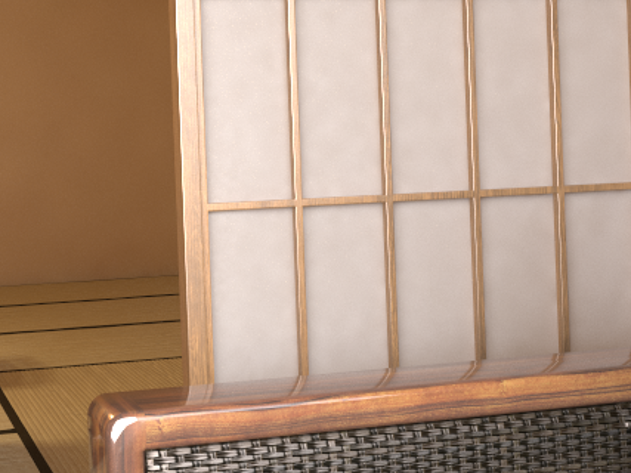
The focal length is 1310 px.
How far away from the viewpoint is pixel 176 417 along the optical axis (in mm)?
1315

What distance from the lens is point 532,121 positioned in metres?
2.99

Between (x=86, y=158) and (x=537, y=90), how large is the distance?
5172 millimetres

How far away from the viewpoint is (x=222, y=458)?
4.38 feet

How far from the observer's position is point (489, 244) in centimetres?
281

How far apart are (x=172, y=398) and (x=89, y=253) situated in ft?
21.0

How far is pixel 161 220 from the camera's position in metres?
7.78

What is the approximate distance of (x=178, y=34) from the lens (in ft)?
5.62

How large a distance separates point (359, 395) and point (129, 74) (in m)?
6.48

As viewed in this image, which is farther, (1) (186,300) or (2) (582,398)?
(1) (186,300)

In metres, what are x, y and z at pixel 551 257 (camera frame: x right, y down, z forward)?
(0.47, 0.04, 2.69)

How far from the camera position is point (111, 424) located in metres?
1.30

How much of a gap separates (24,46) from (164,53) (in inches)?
33.0

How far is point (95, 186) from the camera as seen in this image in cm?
763

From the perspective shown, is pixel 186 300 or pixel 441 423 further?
pixel 186 300

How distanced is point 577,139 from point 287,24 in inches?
56.6

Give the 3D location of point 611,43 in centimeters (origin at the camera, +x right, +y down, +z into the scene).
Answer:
(70, -46, 315)

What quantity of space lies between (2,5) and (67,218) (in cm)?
129

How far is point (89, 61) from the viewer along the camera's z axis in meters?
7.57

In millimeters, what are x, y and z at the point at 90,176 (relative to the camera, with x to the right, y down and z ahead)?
(-1319, -350, 7621)
